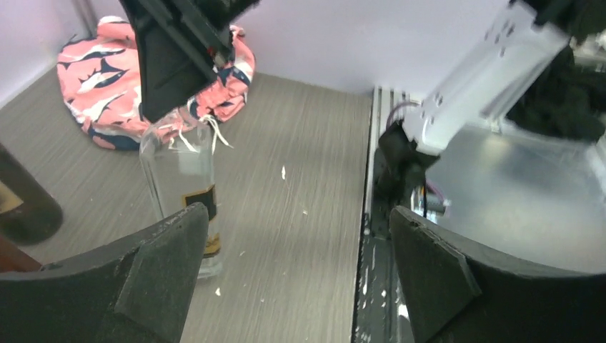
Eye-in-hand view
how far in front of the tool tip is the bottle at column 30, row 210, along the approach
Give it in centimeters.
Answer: 13.6 centimetres.
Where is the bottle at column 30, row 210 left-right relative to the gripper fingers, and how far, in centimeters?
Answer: Left: 35.2 centimetres.
